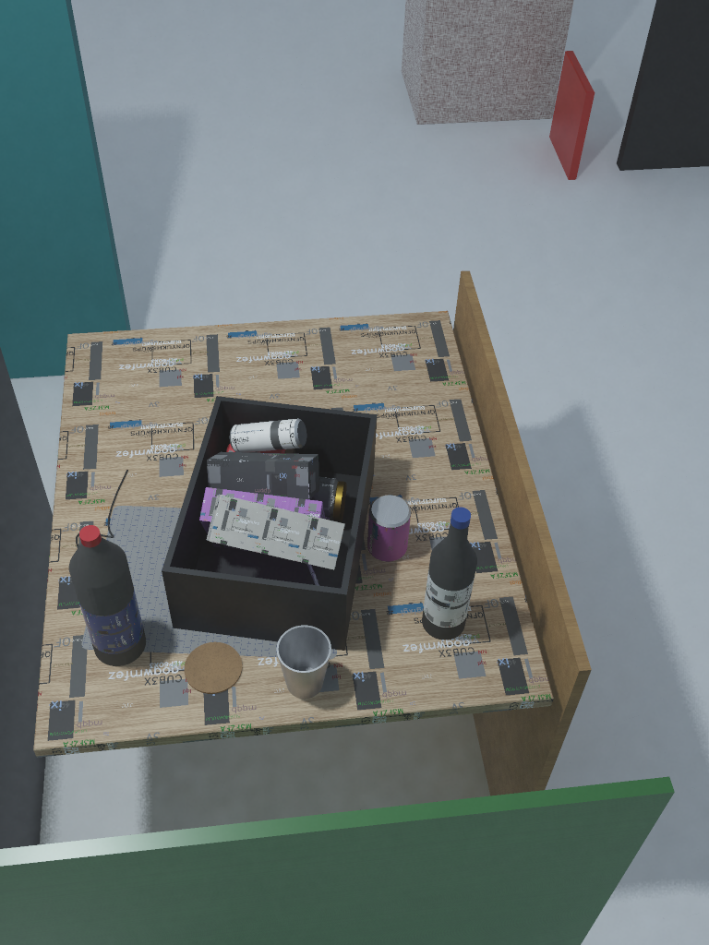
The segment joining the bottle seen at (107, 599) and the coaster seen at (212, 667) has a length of 0.8 ft.
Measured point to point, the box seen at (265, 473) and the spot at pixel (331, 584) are 0.8 ft apart.
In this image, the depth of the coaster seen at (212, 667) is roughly 5.7 ft.
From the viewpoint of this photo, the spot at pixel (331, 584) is 6.1 ft away.
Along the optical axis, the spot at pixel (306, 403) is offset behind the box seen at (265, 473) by 1.1 ft.
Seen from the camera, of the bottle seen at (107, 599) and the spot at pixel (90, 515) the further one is the spot at pixel (90, 515).
